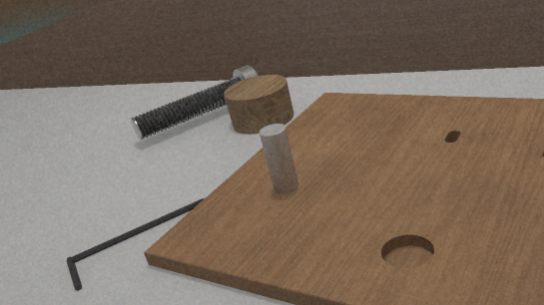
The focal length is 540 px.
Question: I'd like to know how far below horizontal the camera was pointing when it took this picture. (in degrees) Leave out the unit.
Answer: 26

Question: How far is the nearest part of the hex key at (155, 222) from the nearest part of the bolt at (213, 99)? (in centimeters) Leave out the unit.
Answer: 11.6

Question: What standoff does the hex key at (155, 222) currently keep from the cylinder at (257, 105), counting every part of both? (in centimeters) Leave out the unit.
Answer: 9.2

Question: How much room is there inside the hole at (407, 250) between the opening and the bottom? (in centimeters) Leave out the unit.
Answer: 0.7

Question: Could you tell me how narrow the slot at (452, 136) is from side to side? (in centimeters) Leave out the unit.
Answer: 0.7

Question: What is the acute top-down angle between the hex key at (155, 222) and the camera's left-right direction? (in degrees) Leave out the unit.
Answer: 27

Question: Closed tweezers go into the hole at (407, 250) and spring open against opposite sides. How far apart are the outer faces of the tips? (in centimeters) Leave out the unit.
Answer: 2.4

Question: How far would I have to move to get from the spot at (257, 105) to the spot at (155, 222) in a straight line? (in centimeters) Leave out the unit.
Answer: 12.5

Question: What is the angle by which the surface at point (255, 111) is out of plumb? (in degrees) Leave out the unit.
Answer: 0

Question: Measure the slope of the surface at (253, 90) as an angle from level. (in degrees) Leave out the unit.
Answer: 0

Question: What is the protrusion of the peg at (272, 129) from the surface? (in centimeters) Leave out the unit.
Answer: 3.8

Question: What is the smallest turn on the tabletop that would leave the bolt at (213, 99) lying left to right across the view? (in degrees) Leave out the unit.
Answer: 30

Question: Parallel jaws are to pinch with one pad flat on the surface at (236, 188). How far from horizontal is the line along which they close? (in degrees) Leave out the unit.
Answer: 90

